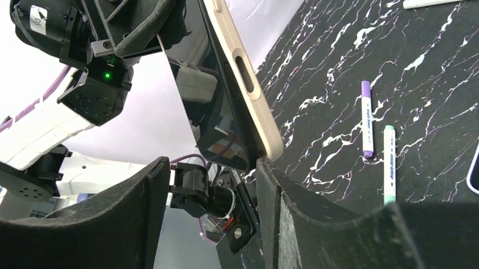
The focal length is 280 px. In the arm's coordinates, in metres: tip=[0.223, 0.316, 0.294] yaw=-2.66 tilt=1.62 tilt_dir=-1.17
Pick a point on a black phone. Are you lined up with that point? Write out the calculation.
Black phone: pixel (220, 120)
Spot straight below the gripper: (449, 266)
Gap right in the picture ~ 0.012 m, ignoring height (the point only appears left of the landing spot because of the viewpoint)
Gap up in the picture ~ 0.019 m
Picture right, in the arm's axes = (cos(yaw), sin(yaw)) = (cos(-2.66), sin(-2.66)) = (-0.886, -0.463)
Picture up, in the arm's axes = (-sin(yaw), cos(yaw)) = (0.463, -0.886)
Move = gap right * picture right + gap up * picture up = 0.012 * (-0.886, -0.463) + 0.019 * (0.463, -0.886) = (-0.002, -0.022) m
Goal = tip + move = (0.223, 0.316) + (-0.002, -0.022) = (0.221, 0.294) m
Length of the move = sqrt((-0.002)**2 + (-0.022)**2) = 0.022 m
Lined up (within 0.02 m)? 0.022 >= 0.02, so no
